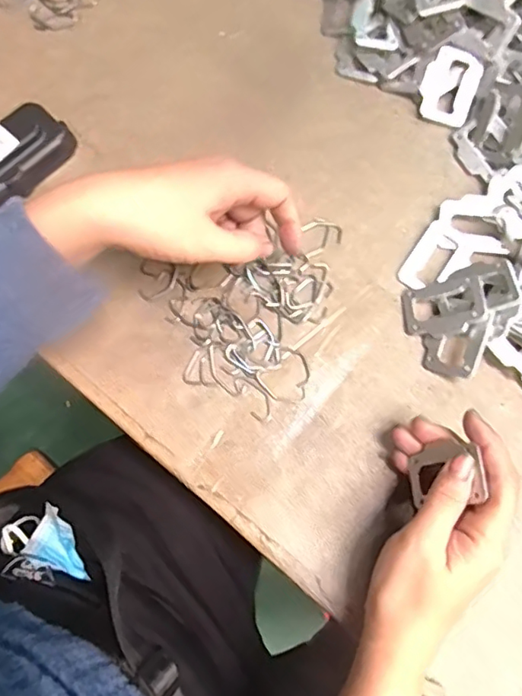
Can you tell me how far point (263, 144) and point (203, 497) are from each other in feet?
0.864

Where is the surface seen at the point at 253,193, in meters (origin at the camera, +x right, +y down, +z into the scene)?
(-0.004, -0.089, 0.313)

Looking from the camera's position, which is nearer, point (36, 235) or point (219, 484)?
point (36, 235)

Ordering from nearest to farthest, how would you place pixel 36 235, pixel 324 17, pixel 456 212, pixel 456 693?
pixel 36 235 → pixel 456 693 → pixel 456 212 → pixel 324 17

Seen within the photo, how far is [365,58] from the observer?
42.3 cm

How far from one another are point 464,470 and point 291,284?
16.9cm

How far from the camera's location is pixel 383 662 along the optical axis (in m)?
0.286

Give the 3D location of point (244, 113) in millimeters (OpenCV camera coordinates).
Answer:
(-13, -182, 423)

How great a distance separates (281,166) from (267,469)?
22.4cm

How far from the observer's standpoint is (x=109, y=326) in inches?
15.06

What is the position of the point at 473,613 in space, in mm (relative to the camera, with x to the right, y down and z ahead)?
(134, 167, 344)

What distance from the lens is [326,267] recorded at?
1.285 feet

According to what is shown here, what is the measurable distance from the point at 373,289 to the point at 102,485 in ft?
0.835

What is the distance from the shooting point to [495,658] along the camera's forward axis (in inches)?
13.28

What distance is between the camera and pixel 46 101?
0.420m

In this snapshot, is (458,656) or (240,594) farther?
(240,594)

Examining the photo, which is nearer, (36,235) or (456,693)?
(36,235)

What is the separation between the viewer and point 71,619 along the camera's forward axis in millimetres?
348

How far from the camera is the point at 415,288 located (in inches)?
15.29

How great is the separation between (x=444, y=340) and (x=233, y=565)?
24.4 cm

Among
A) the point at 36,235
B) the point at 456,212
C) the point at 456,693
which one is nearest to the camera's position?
the point at 36,235

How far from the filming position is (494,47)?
402 millimetres

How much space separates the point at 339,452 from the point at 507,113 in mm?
276
